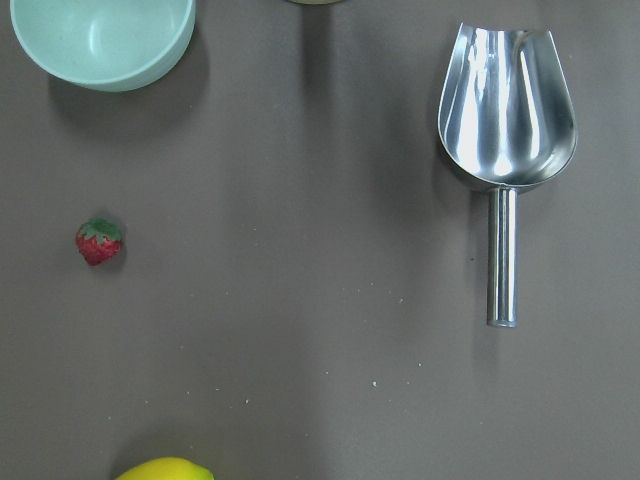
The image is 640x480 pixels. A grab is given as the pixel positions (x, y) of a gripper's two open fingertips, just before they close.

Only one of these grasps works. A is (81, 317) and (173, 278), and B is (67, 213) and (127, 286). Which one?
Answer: B

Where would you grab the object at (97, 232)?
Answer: [[95, 279], [113, 207]]

